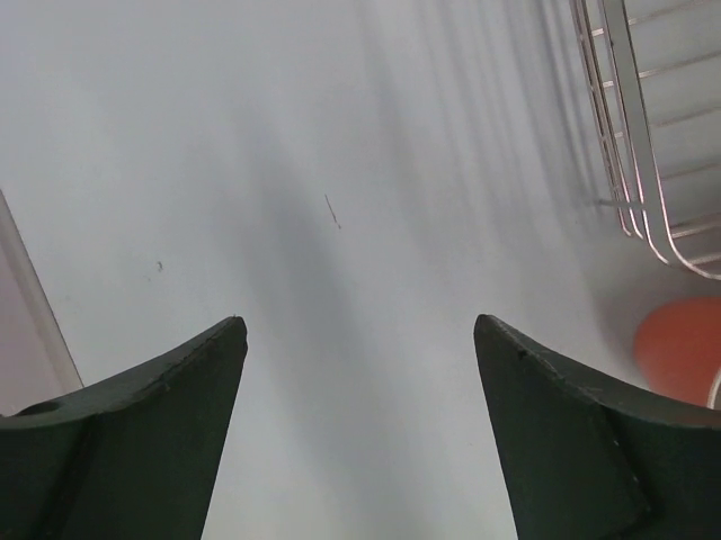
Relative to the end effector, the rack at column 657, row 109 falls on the right.
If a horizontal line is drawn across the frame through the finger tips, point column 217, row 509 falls below it.
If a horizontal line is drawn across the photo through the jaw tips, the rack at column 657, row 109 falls above it.
